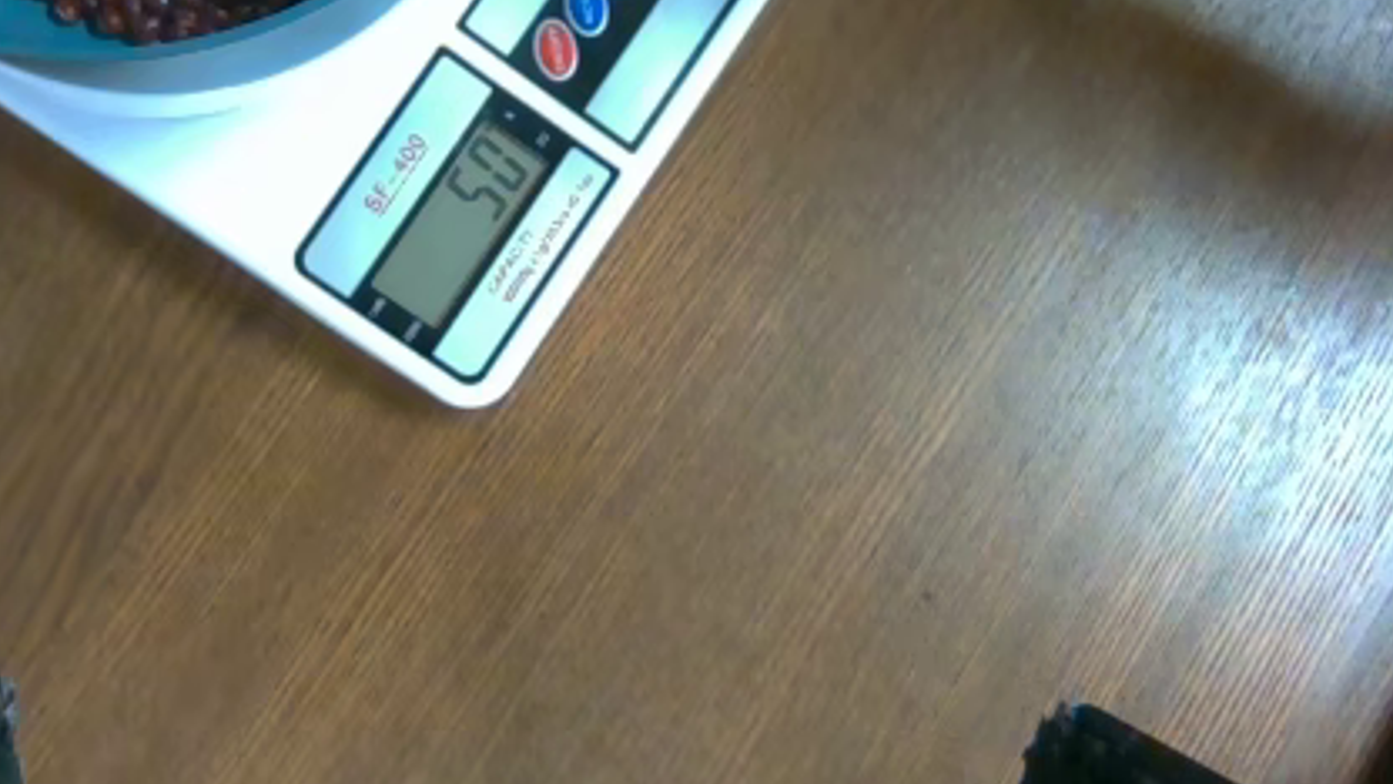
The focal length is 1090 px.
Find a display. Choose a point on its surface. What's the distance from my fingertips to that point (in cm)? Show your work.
Where the fingertips would meet: pixel (527, 755), depth: about 9.5 cm
Display: pixel (493, 172), depth: about 27.7 cm
Forward = object depth - fingertip depth = 27.7 - 9.5 = 18.2 cm
Right of the fingertips: about -1.0 cm
Down from the fingertips: about -8.4 cm
Distance = sqrt(forward^2 + right^2 + down^2) = sqrt(18.2^2 + (-1.0)^2 + (-8.4)^2) = 20.1 cm
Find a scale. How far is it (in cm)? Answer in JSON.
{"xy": [420, 182], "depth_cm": 27.4}
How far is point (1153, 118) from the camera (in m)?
0.308
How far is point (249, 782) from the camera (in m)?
0.276
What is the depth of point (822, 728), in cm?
28.6
